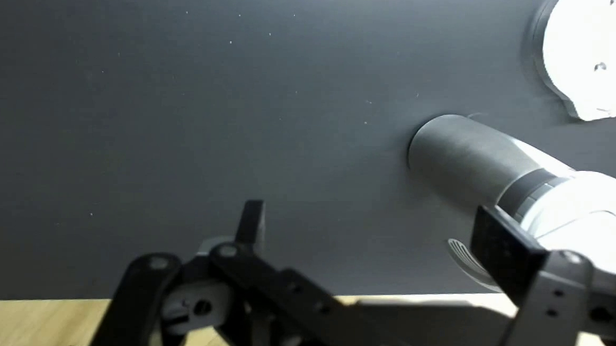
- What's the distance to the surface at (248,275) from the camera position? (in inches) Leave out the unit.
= 4.0
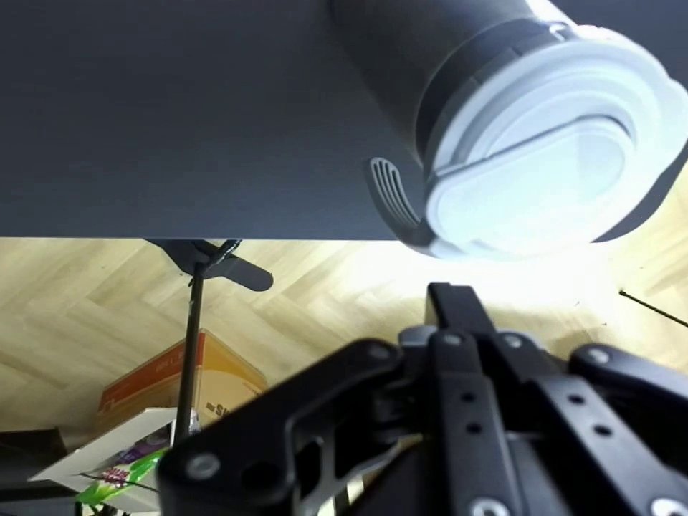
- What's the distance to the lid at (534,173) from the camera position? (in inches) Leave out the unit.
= 6.4
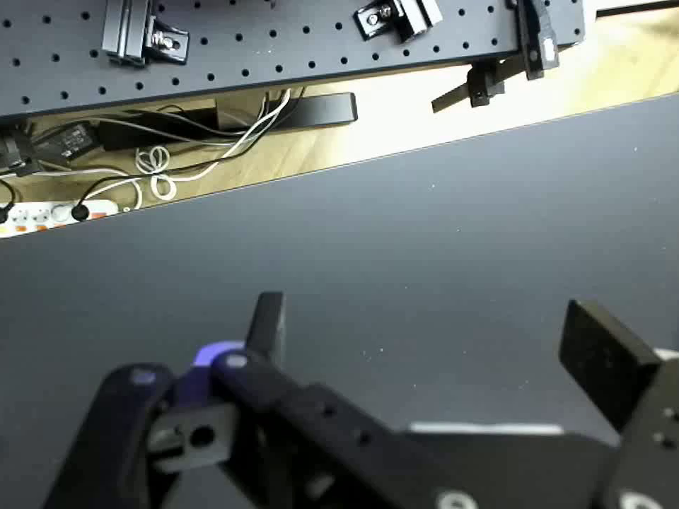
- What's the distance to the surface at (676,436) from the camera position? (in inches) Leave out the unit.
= 3.5
